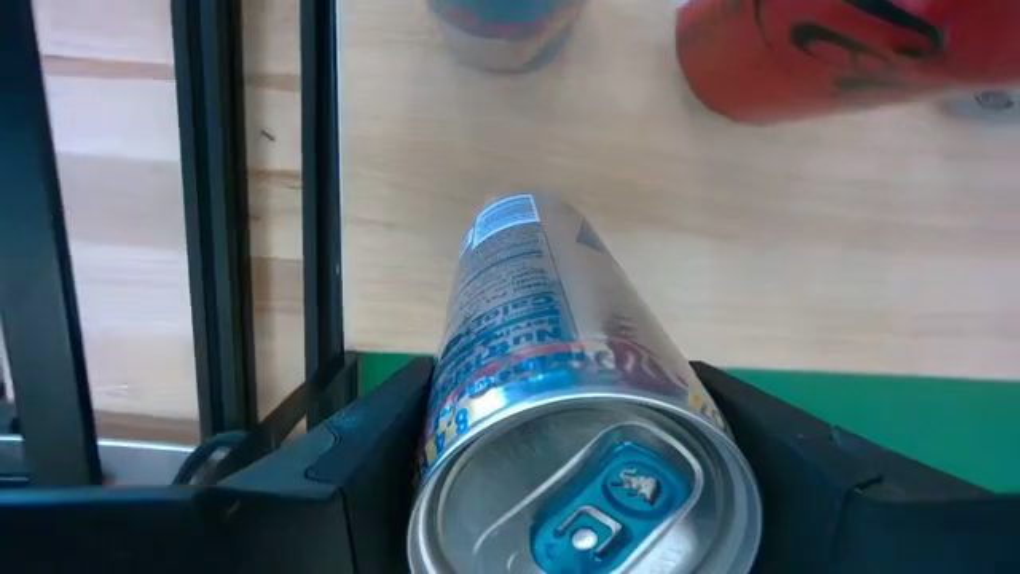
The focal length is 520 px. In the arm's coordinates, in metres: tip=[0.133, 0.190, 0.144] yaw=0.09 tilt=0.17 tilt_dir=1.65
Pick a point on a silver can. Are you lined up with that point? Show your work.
Silver can: at (590, 479)
Going straight down, the gripper lands at: (562, 382)
Offset right in the image ≈ 0.000 m
Offset up in the image ≈ -0.001 m
Image right, in the arm's axes = (cos(yaw), sin(yaw)) = (cos(0.09), sin(0.09)) = (0.996, 0.090)
Image up, in the arm's axes = (-sin(yaw), cos(yaw)) = (-0.090, 0.996)
Move = offset right × image right + offset up × image up = 0.000 × (0.996, 0.090) + (-0.001) × (-0.090, 0.996) = (0.000, -0.001) m
New position = tip + move = (0.133, 0.190) + (0.000, -0.001) = (0.133, 0.189) m
Length of the move = √(0.000² + (-0.001)²) = 0.001 m
Lined up (within 0.02 m)? 0.001 < 0.02, so yes
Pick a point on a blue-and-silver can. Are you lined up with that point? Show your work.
Blue-and-silver can: at (504, 34)
Going straight down, the gripper lands at: (562, 382)
Offset right in the image ≈ -0.014 m
Offset up in the image ≈ 0.099 m
Image right, in the arm's axes = (cos(yaw), sin(yaw)) = (cos(0.09), sin(0.09)) = (0.996, 0.090)
Image up, in the arm's axes = (-sin(yaw), cos(yaw)) = (-0.090, 0.996)
Move = offset right × image right + offset up × image up = -0.014 × (0.996, 0.090) + 0.099 × (-0.090, 0.996) = (-0.023, 0.097) m
New position = tip + move = (0.133, 0.190) + (-0.023, 0.097) = (0.110, 0.287) m
Length of the move = √((-0.023)² + 0.097²) = 0.100 m
Lined up (within 0.02 m)? 0.100 ≥ 0.02, so no
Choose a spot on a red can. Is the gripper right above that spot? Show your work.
Red can: at (784, 58)
Going straight down, the gripper lands at: (562, 382)
Offset right in the image ≈ 0.055 m
Offset up in the image ≈ 0.072 m
Image right, in the arm's axes = (cos(yaw), sin(yaw)) = (cos(0.09), sin(0.09)) = (0.996, 0.090)
Image up, in the arm's axes = (-sin(yaw), cos(yaw)) = (-0.090, 0.996)
Move = offset right × image right + offset up × image up = 0.055 × (0.996, 0.090) + 0.072 × (-0.090, 0.996) = (0.048, 0.077) m
New position = tip + move = (0.133, 0.190) + (0.048, 0.077) = (0.181, 0.267) m
Length of the move = √(0.048² + 0.077²) = 0.091 m
Lined up (within 0.02 m)? 0.091 ≥ 0.02, so no
